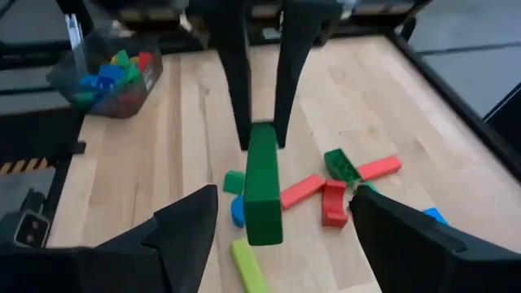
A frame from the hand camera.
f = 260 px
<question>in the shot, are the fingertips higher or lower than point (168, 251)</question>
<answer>Higher</answer>
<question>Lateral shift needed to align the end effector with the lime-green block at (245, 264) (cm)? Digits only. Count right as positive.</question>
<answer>-3.2</answer>
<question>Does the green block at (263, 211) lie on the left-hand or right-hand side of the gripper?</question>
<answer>left</answer>
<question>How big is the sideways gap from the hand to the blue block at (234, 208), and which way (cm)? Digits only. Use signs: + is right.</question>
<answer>-5.1</answer>
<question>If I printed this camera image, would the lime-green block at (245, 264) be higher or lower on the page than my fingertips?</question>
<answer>Lower</answer>
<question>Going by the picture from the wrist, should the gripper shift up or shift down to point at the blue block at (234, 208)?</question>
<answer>down</answer>
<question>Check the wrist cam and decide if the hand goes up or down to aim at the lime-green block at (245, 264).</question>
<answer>down</answer>
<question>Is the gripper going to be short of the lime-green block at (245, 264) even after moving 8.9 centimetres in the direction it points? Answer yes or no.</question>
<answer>Yes</answer>
